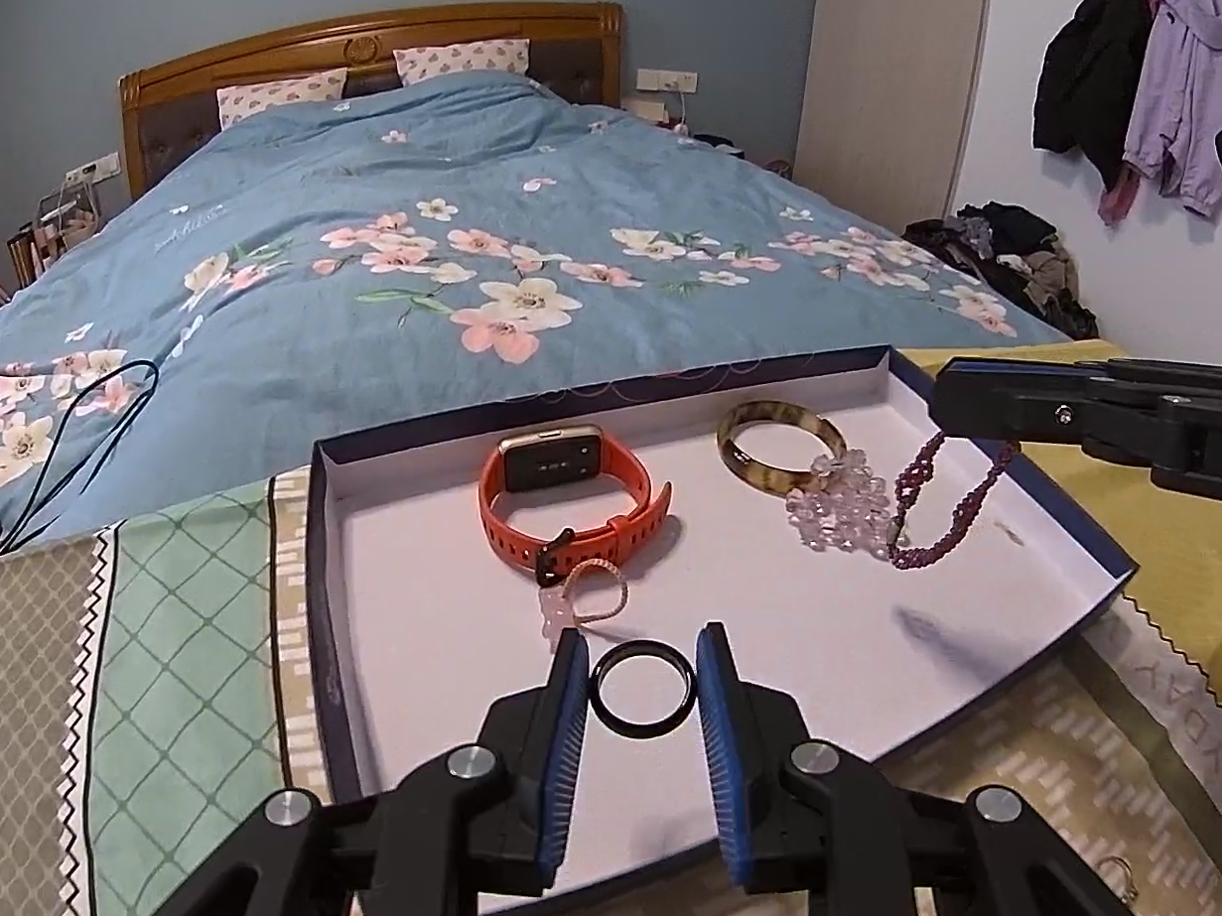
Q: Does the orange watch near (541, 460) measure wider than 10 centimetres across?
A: no
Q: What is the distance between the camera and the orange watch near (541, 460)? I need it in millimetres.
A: roughly 242 millimetres
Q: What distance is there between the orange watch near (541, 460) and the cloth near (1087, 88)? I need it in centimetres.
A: roughly 170.2 centimetres
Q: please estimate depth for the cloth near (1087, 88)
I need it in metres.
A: roughly 0.968 metres
